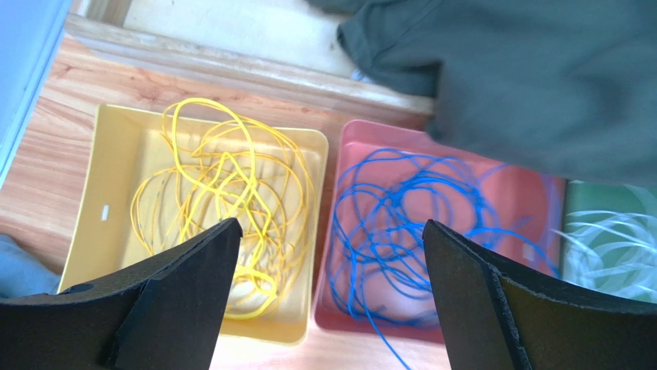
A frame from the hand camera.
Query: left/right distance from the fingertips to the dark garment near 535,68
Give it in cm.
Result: 14.2 centimeters to the right
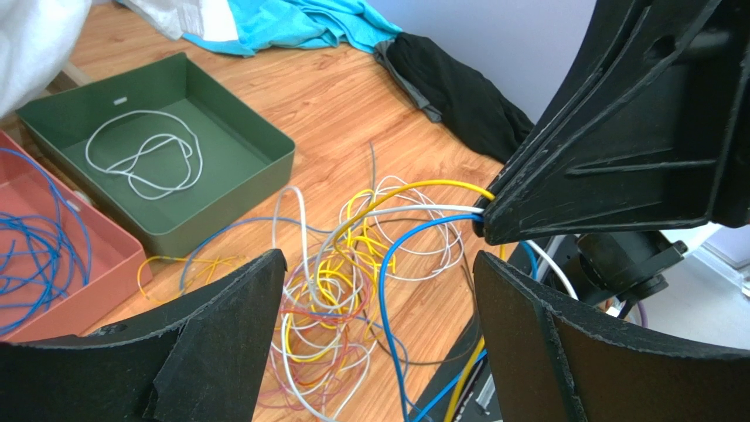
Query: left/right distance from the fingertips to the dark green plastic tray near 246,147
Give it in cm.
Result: 17.4 centimeters to the left
